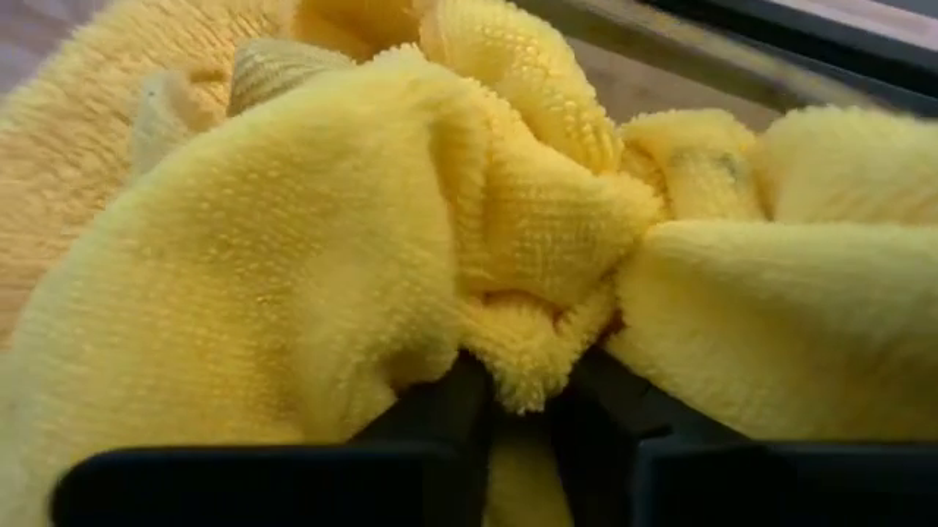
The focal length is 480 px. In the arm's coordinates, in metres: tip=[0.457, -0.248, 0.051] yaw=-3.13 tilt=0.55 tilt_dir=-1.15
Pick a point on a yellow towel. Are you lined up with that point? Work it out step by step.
Yellow towel: pixel (368, 236)
Going straight down, the gripper lands at: (518, 346)
Error right in the image ≈ -0.014 m
Error up in the image ≈ 0.017 m
Image right, in the arm's axes = (cos(yaw), sin(yaw)) = (cos(-3.13), sin(-3.13)) = (-1.000, -0.012)
Image up, in the arm's axes = (-sin(yaw), cos(yaw)) = (0.012, -1.000)
Move = error right · image right + error up · image up = -0.014 · (-1.000, -0.012) + 0.017 · (0.012, -1.000) = (0.014, -0.017) m
Goal = tip + move = (0.457, -0.248) + (0.014, -0.017) = (0.471, -0.265) m
Length of the move = √(0.014² + (-0.017)²) = 0.022 m
Lined up (within 0.02 m)? 0.022 ≥ 0.02, so no
